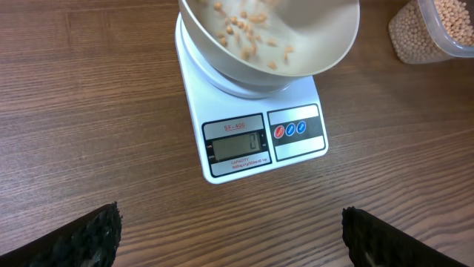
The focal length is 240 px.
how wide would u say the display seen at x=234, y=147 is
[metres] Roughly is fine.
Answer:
around 0.02 metres
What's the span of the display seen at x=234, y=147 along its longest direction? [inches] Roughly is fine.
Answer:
around 2 inches
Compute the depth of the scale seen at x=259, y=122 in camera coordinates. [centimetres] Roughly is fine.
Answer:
around 26 centimetres
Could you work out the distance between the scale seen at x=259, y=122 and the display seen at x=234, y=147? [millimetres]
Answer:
around 38 millimetres
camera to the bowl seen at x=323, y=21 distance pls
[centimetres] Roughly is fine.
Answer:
around 25 centimetres
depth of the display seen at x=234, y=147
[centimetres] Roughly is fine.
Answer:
around 25 centimetres
